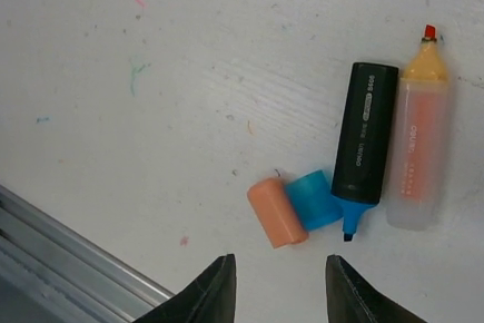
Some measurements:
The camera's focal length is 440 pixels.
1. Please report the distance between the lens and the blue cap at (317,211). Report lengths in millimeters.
251 millimeters.
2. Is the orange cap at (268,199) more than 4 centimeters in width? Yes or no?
No.
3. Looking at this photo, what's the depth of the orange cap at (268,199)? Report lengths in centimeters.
25.7 centimeters.
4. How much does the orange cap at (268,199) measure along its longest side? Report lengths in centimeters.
4.0 centimeters.
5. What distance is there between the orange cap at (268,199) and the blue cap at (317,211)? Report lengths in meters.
0.029 meters.
